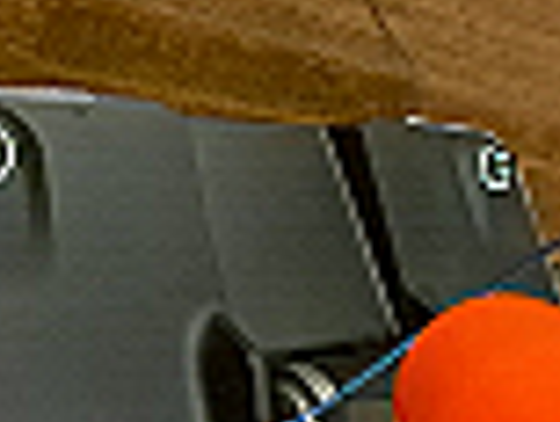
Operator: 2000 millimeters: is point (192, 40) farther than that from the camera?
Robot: no
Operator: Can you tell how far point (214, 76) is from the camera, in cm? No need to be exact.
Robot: 87 centimeters
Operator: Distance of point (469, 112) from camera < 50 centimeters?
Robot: no
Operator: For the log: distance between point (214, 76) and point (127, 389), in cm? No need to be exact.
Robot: 50 centimeters
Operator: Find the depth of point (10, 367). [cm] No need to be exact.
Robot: 44 centimeters
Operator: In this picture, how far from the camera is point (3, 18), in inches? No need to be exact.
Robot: 30 inches
